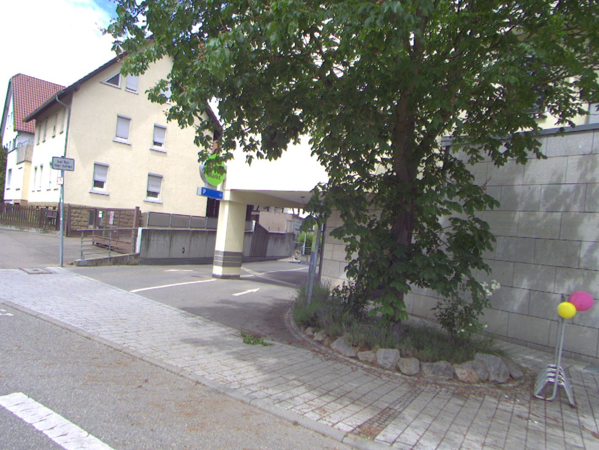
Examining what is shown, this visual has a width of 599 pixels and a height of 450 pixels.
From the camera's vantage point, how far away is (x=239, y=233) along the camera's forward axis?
47.8ft

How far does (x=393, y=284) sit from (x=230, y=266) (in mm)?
9001

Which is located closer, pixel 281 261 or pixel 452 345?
pixel 452 345

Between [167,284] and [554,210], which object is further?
[167,284]

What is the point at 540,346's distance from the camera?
28.0 ft

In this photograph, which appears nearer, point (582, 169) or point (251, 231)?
point (582, 169)

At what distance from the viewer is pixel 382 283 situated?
6.24 meters

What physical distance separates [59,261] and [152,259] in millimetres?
3507

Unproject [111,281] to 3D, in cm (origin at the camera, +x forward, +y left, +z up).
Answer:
(985, 460, -133)

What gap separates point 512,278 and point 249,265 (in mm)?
15517

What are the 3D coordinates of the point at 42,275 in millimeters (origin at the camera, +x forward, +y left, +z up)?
(9575, 6189, -1159)

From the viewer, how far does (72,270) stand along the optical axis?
34.7 ft

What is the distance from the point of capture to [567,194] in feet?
27.9

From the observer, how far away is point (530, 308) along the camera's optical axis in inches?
343

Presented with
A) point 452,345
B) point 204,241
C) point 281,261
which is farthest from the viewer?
point 281,261

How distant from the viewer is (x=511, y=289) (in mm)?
9028

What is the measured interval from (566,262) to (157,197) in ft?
75.0

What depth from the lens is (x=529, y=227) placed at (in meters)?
8.91

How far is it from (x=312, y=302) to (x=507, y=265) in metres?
4.43

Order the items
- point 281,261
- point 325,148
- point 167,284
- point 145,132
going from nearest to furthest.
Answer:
1. point 325,148
2. point 167,284
3. point 145,132
4. point 281,261

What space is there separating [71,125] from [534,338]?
2317 centimetres

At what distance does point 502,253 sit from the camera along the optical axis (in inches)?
363

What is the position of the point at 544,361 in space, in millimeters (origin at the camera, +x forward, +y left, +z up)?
(7570, -4242, -2295)
